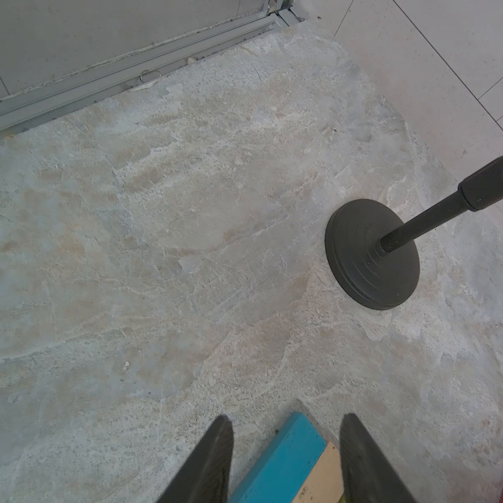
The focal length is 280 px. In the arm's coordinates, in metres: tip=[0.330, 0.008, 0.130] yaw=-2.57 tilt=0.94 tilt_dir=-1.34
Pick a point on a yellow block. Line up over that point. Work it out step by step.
Yellow block: pixel (322, 486)
Spot straight below the gripper: (215, 405)
Gap right in the picture ≈ 0.075 m
Gap up in the picture ≈ -0.048 m
Picture right, in the arm's axes = (cos(yaw), sin(yaw)) = (cos(-2.57), sin(-2.57)) = (-0.841, -0.541)
Picture up, in the arm's axes = (-sin(yaw), cos(yaw)) = (0.541, -0.841)
Move = gap right · picture right + gap up · picture up = 0.075 · (-0.841, -0.541) + (-0.048) · (0.541, -0.841) = (-0.089, 0.000) m
New position = tip + move = (0.330, 0.008) + (-0.089, 0.000) = (0.241, 0.008) m
Distance to move = √((-0.089)² + 0.000²) = 0.089 m
Lined up already (within 0.02 m)? 0.089 ≥ 0.02, so no
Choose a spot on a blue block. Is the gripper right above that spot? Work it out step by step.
Blue block: pixel (278, 474)
Spot straight below the gripper: (215, 405)
Gap right in the picture ≈ 0.042 m
Gap up in the picture ≈ -0.039 m
Picture right, in the arm's axes = (cos(yaw), sin(yaw)) = (cos(-2.57), sin(-2.57)) = (-0.841, -0.541)
Picture up, in the arm's axes = (-sin(yaw), cos(yaw)) = (0.541, -0.841)
Move = gap right · picture right + gap up · picture up = 0.042 · (-0.841, -0.541) + (-0.039) · (0.541, -0.841) = (-0.056, 0.010) m
New position = tip + move = (0.330, 0.008) + (-0.056, 0.010) = (0.274, 0.018) m
Distance to move = √((-0.056)² + 0.010²) = 0.057 m
Lined up (within 0.02 m)? 0.057 ≥ 0.02, so no
